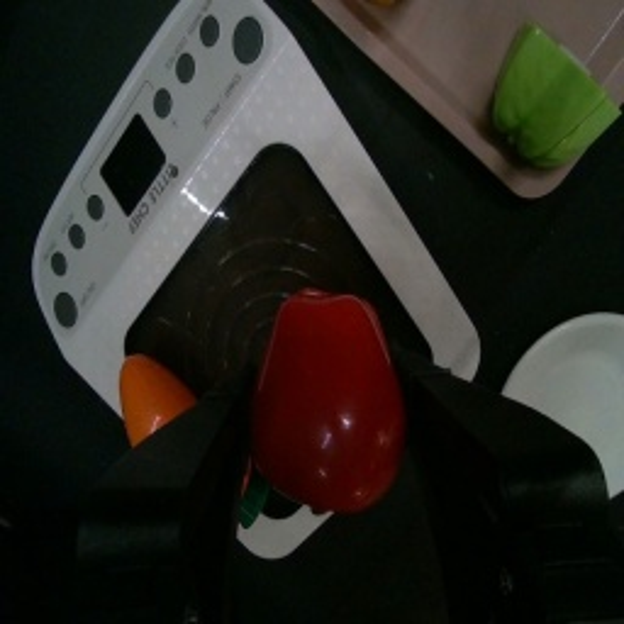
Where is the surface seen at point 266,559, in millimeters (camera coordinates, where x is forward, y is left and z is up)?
(293, 36, -141)

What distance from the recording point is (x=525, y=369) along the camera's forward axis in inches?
8.67

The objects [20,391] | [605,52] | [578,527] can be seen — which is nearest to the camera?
[578,527]

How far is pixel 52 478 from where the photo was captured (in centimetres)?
28.3

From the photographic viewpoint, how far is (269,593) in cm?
30.7

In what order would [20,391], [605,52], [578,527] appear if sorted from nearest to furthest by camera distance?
[578,527] < [605,52] < [20,391]

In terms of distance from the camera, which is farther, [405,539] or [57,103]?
[405,539]

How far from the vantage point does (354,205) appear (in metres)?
0.21

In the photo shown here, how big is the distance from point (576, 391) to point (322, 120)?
0.20 meters

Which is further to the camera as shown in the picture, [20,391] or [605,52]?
[20,391]

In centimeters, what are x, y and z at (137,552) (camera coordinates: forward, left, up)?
(6.9, 3.2, -3.2)

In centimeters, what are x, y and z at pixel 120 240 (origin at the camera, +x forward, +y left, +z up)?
(22.0, 11.2, 3.3)

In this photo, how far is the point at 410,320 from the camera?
0.736 feet

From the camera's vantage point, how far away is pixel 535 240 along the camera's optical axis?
0.21 metres

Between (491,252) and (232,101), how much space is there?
0.505 feet

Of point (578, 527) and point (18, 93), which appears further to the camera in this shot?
point (18, 93)

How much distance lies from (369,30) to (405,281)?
0.322ft

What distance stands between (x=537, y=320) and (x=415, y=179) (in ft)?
0.33

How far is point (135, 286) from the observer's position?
0.745 feet

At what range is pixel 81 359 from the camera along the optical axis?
24.3 centimetres

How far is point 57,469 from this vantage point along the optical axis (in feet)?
0.92

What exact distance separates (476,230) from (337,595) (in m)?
0.24

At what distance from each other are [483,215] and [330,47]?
10.6 cm
